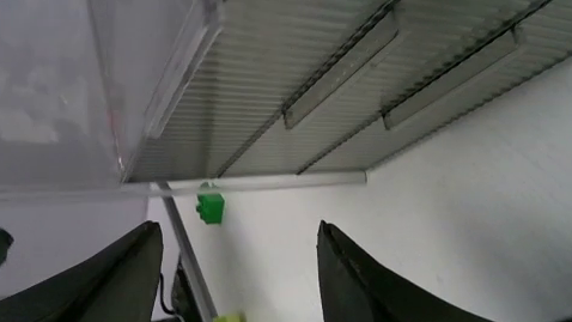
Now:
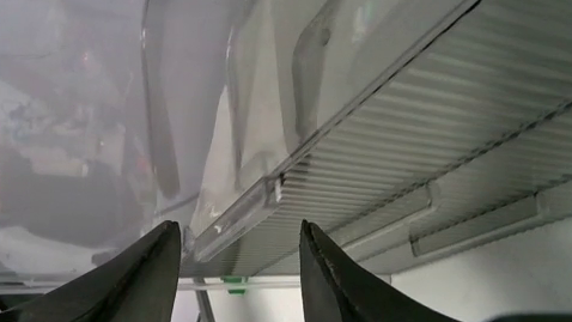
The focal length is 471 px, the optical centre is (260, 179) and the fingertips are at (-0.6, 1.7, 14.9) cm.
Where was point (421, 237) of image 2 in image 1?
[393, 108]
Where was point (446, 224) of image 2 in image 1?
[420, 84]
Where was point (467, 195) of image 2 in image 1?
[437, 27]
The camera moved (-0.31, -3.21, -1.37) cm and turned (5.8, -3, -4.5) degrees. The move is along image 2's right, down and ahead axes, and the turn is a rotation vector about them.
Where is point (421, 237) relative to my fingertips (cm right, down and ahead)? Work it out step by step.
Same point in image 1: (393, 108)
Lens distortion: small
Without the rotation = (393, 108) rotated by (-5.8, 3, 4.5) degrees = (422, 167)
Shift in y = 167 − 237 = -70 px
Pixels from centre = 167 − 179 = -12 px
Depth = (focal length × move down − pixels from centre × move ahead) ÷ shift = (471 × (-3.21) − (-12) × (-1.37)) ÷ (-70) = (-1511.91 − 16.44) ÷ (-70) = -1528.35 ÷ (-70) = 21.8 cm
Right of the camera = (x − centre x) × depth ÷ focal length = (421 − 260) × 21.8 ÷ 471 = 7.5 cm
Down from the camera = (y − centre y) × depth ÷ focal length = (237 − 179) × 21.8 ÷ 471 = 2.7 cm
Offset = (right, down, depth) − fingertips = (7.5, 2.7, 21.8) − (-0.6, 1.7, 14.9) = (8.1, 1.0, 6.9) cm
Between the fingers? no
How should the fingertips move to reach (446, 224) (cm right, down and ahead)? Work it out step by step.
Same point in image 1: (420, 84)
Lens distortion: small
Without the rotation = (420, 84) rotated by (-5.8, 3, 4.5) degrees = (451, 145)
Shift in y = 145 − 224 = -79 px
Pixels from centre = 145 − 179 = -34 px
Depth = (focal length × move down − pixels from centre × move ahead) ÷ shift = (471 × (-3.21) − (-34) × (-1.37)) ÷ (-79) = (-1511.91 − 46.58) ÷ (-79) = -1558.49 ÷ (-79) = 19.7 cm
Right of the camera = (x − centre x) × depth ÷ focal length = (446 − 260) × 19.7 ÷ 471 = 7.8 cm
Down from the camera = (y − centre y) × depth ÷ focal length = (224 − 179) × 19.7 ÷ 471 = 1.9 cm
Offset = (right, down, depth) − fingertips = (7.8, 1.9, 19.7) − (-0.6, 1.7, 14.9) = (8.4, 0.2, 4.8) cm
Between the fingers? no
